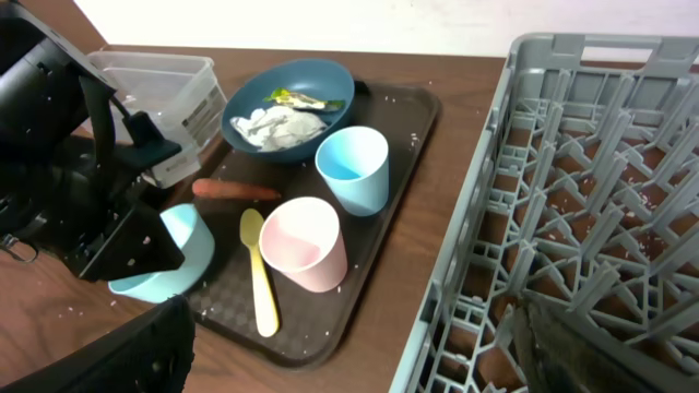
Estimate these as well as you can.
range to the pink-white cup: 0.368 m
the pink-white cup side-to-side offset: 0.047 m left
